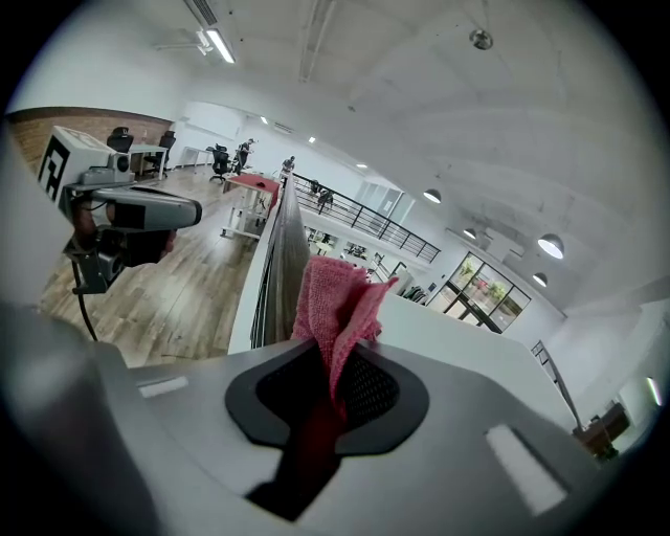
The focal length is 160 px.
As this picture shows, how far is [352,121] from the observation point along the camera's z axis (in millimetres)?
3027

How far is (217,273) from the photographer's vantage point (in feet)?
3.908

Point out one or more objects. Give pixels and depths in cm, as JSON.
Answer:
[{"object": "cloth", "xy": [337, 298], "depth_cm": 10.0}]

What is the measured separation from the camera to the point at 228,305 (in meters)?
1.012

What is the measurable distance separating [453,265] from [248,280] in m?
7.420

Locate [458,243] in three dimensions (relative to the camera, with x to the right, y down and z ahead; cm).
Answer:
(537.5, -84.4, 572.2)

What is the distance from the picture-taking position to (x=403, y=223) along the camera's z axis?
5439mm

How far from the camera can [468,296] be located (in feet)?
16.603

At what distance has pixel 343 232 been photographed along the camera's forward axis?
15.310 ft

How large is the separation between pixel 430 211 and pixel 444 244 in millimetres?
1886

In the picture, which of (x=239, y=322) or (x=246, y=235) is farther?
(x=246, y=235)

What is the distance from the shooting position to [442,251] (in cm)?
628.7

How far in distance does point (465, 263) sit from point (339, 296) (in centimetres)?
766.9

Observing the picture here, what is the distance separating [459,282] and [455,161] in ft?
15.772

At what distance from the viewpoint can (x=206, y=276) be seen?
1107 mm

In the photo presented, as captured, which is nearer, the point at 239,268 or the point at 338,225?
the point at 239,268

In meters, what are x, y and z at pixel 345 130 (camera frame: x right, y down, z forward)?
(0.321, -3.310, 3.240)

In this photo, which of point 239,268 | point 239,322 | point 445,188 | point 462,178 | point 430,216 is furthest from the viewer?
point 430,216
